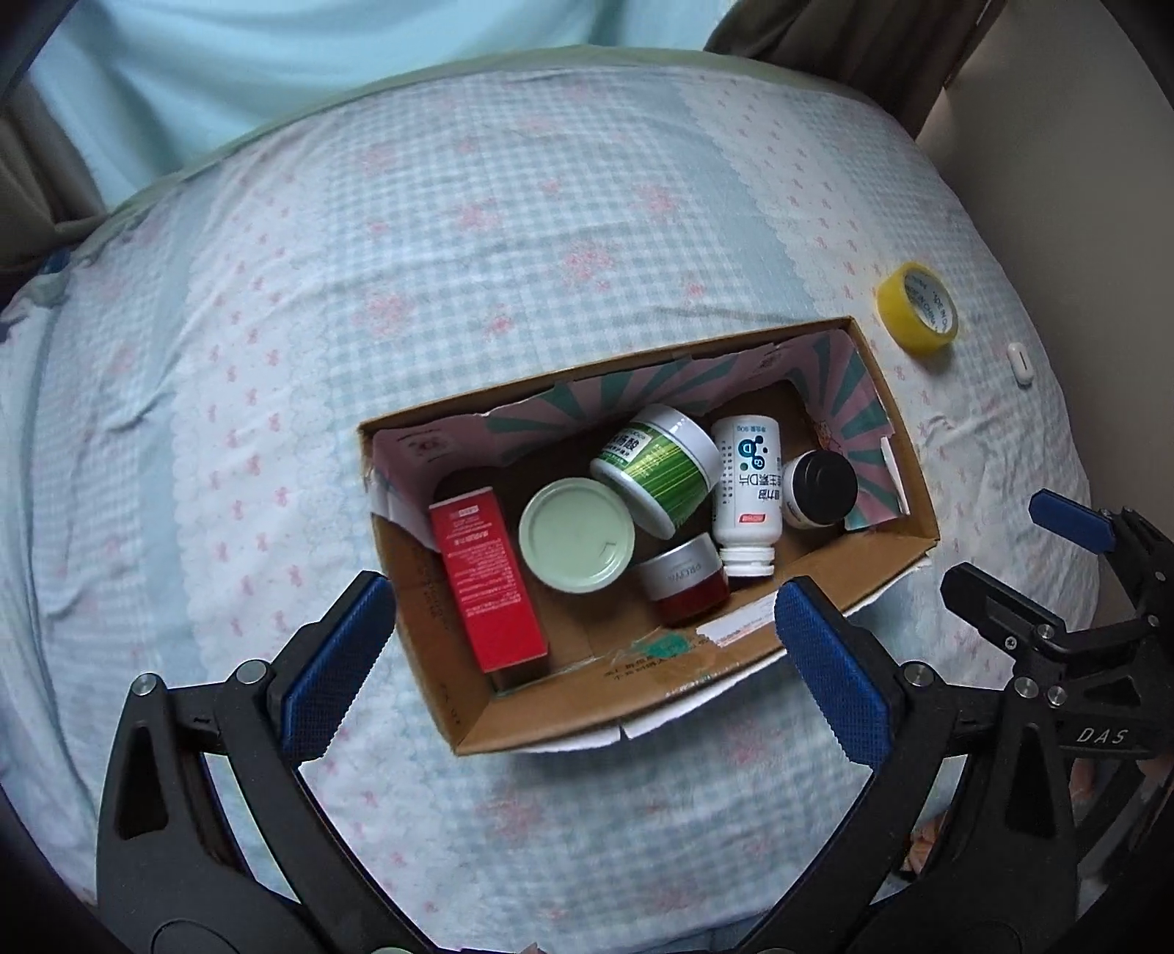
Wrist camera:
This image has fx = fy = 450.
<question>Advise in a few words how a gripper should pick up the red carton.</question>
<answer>grip its narrow sides gently, without crushing</answer>
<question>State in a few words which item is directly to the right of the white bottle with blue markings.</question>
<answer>the small black-lidded jar</answer>
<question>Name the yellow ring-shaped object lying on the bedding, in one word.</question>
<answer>tape</answer>
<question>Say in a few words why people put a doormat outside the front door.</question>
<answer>to wipe dirt off shoes</answer>
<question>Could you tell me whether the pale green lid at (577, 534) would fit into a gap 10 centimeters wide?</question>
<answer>Yes.</answer>
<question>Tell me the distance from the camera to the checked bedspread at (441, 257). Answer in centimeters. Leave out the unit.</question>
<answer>34.4</answer>
